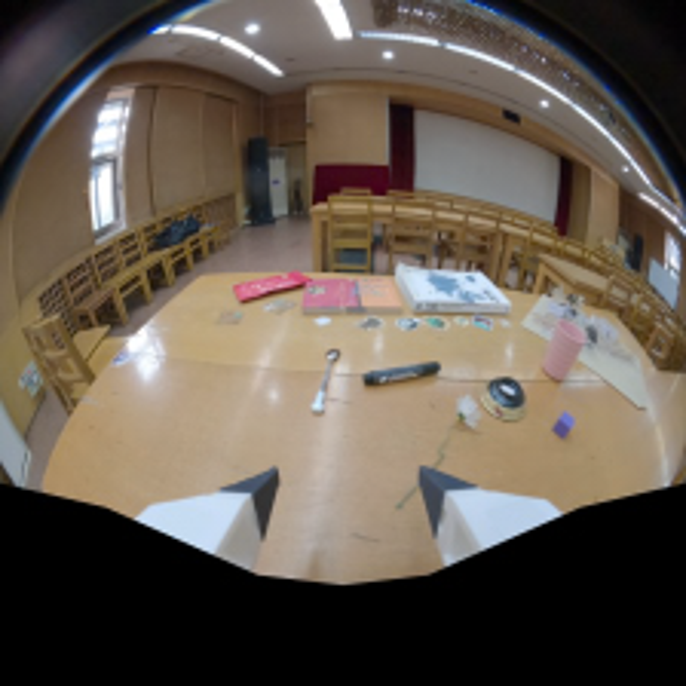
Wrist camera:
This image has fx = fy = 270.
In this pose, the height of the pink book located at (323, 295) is 1.8 cm.
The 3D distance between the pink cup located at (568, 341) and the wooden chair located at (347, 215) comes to 201.0 cm.
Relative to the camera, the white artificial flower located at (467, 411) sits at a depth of 34.1 cm.
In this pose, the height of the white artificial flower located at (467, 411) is 3.3 cm.
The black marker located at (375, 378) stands 2.0 cm high.
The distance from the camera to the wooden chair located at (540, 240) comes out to 191.5 cm.
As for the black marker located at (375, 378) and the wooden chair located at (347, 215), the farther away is the wooden chair.
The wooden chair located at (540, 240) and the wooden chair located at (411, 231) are 133.9 cm apart.
